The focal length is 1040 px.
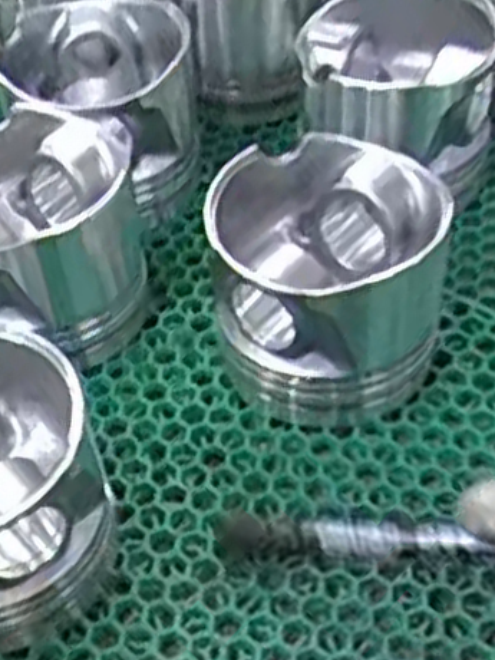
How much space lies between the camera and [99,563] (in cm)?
36.8

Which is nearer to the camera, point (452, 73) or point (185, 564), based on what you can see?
point (185, 564)

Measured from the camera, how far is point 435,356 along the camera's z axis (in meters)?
0.429

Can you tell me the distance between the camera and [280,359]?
39.1cm

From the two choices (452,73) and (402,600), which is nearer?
(402,600)

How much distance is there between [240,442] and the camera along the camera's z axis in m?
0.406

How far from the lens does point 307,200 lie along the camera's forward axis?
0.426m

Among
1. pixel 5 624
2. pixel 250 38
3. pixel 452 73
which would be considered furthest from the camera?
pixel 250 38

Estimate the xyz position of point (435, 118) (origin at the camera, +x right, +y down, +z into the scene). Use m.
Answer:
(0.078, -0.087, 0.457)

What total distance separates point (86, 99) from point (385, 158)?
13.8 centimetres

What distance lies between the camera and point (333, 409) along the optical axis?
413mm

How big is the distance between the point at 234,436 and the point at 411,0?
0.221 metres

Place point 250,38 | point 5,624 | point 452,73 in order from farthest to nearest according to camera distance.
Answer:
point 250,38
point 452,73
point 5,624

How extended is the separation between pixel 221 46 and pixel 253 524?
264mm

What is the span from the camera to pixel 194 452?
0.403 metres

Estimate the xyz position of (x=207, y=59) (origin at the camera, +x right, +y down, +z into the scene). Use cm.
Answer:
(-2.1, -13.2, 54.3)

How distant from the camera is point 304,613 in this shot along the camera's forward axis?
0.350 meters

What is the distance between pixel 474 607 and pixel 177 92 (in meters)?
0.260

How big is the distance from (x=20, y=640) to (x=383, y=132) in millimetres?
265

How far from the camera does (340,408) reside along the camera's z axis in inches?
16.25

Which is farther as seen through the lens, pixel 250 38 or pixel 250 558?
pixel 250 38

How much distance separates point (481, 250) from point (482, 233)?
0.011 m

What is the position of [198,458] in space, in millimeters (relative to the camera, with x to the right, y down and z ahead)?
(-19, 50, 401)
